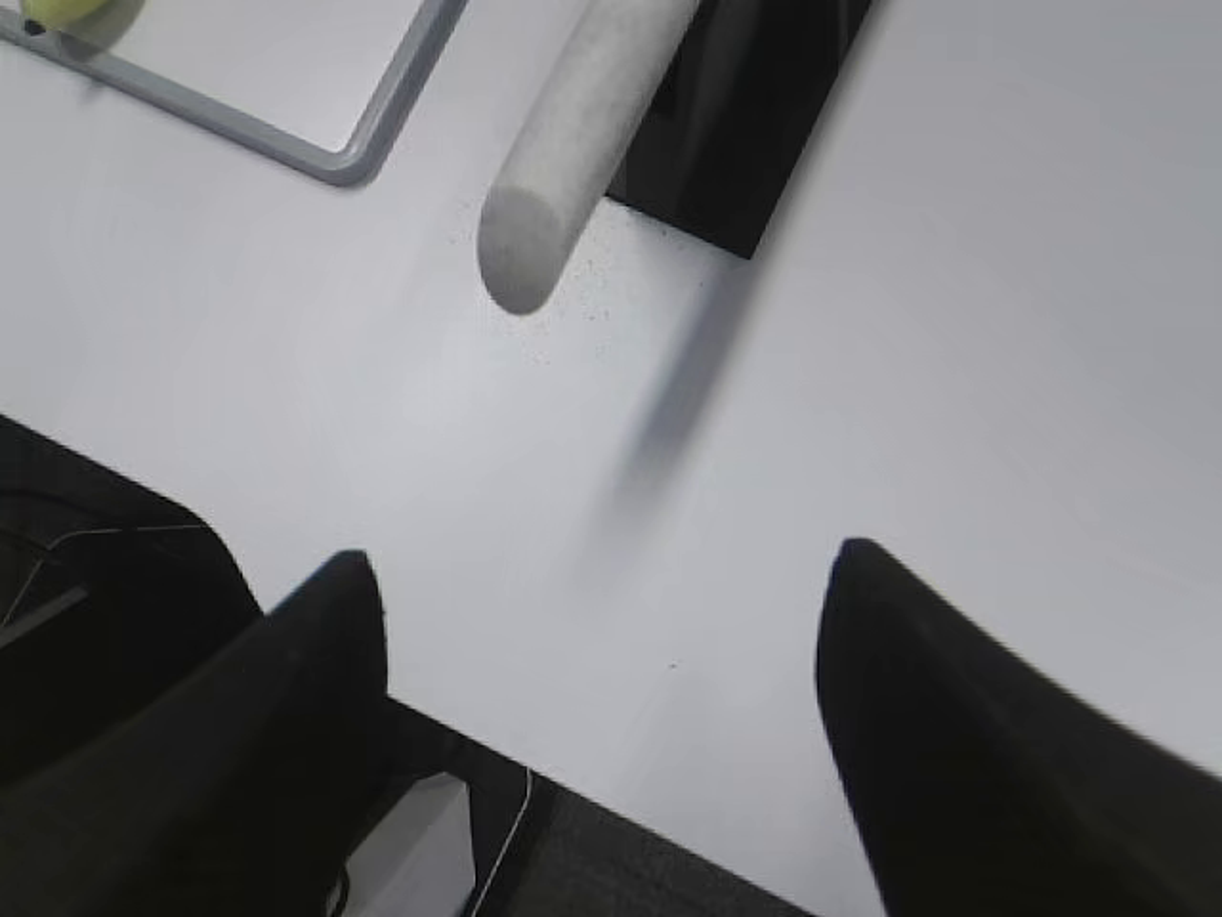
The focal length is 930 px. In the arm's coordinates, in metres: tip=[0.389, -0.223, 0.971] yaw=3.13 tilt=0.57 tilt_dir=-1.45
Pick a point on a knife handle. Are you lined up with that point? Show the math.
Knife handle: pixel (573, 153)
Where the gripper would land: (646, 579)
Error right in the picture ~ -0.009 m
Error up in the picture ~ 0.085 m
Picture right, in the arm's axes = (cos(yaw), sin(yaw)) = (cos(3.13), sin(3.13)) = (-1.000, 0.012)
Picture up, in the arm's axes = (-sin(yaw), cos(yaw)) = (-0.012, -1.000)
Move = error right * picture right + error up * picture up = -0.009 * (-1.000, 0.012) + 0.085 * (-0.012, -1.000) = (0.008, -0.085) m
Target = tip + move = (0.389, -0.223) + (0.008, -0.085) = (0.397, -0.308) m
Length of the move = sqrt(0.008**2 + (-0.085)**2) = 0.085 m
Lined up (within 0.02 m)? 0.085 >= 0.02, so no
